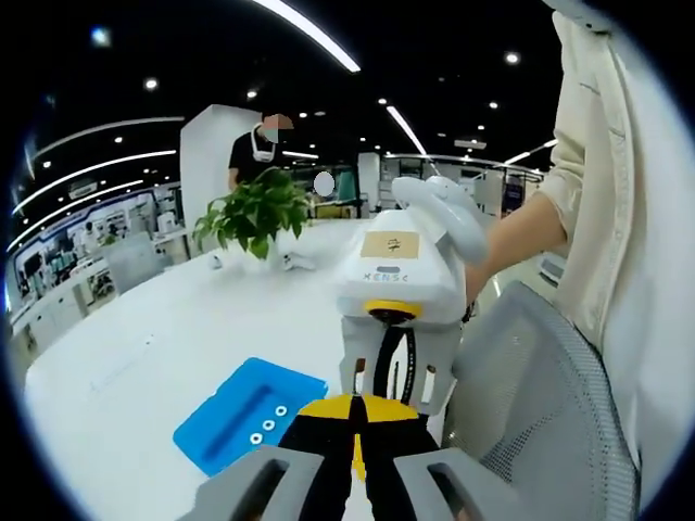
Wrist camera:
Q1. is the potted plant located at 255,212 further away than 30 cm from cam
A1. yes

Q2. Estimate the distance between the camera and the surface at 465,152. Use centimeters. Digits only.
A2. 448.9

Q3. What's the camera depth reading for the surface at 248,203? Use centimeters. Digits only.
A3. 56.2

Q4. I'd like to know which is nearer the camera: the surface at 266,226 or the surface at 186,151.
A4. surface at 266,226

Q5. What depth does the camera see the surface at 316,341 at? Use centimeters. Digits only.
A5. 39.2

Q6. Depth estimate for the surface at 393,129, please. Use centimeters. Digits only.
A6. 423.0

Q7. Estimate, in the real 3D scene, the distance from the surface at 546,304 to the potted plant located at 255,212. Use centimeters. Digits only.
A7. 64.7

